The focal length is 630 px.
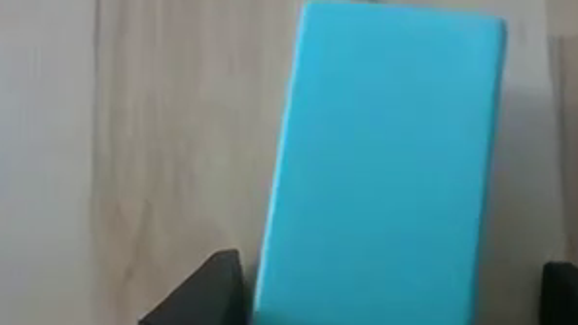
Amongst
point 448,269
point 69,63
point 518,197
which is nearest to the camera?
point 448,269

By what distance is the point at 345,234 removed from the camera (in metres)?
0.083

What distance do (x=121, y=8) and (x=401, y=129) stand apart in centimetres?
6.9

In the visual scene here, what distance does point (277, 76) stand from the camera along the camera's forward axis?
0.119 meters

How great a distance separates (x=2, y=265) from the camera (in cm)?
12.4

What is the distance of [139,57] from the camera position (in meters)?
0.126

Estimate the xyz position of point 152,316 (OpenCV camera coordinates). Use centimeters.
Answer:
(-1.6, 1.9, 7.9)

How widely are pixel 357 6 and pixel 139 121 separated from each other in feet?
0.172

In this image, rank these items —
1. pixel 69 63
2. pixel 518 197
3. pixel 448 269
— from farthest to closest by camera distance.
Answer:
pixel 69 63 > pixel 518 197 > pixel 448 269

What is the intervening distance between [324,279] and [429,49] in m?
0.034

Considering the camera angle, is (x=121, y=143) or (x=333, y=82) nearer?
(x=333, y=82)

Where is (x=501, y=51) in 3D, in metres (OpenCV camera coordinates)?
(0.029, -0.015, 0.084)

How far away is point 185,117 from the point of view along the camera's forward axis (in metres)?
0.122

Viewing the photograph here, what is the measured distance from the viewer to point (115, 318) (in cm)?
11.8

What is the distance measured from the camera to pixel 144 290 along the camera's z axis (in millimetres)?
117

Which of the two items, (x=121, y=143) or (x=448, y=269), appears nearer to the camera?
(x=448, y=269)

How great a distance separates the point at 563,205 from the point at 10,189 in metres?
0.101

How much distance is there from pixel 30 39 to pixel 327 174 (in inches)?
2.97

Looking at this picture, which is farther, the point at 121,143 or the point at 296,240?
the point at 121,143

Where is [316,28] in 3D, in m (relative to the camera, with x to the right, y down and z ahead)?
(0.004, -0.019, 0.090)

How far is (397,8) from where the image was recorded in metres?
0.088

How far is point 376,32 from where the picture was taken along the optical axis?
8.7cm

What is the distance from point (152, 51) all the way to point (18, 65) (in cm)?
2.6
